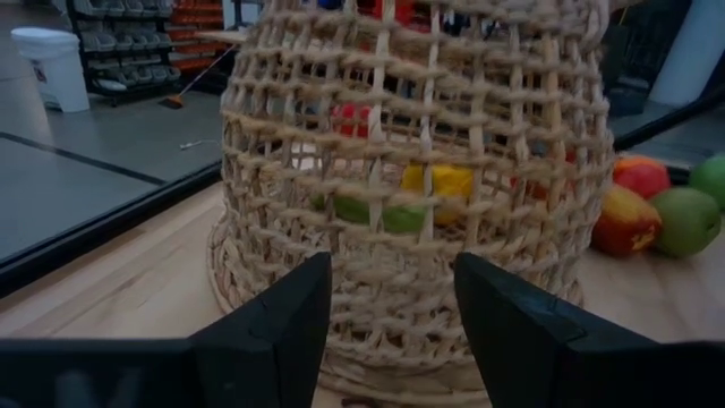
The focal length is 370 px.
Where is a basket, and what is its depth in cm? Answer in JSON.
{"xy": [479, 100], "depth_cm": 19.5}
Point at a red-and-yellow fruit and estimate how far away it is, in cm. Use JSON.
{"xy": [628, 227], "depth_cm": 39.6}
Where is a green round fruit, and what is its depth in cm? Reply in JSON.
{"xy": [688, 210], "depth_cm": 41.2}
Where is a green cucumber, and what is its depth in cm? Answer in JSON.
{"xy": [403, 219], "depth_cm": 20.6}
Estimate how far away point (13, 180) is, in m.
2.124
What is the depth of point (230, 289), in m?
0.303
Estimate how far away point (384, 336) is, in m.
0.225
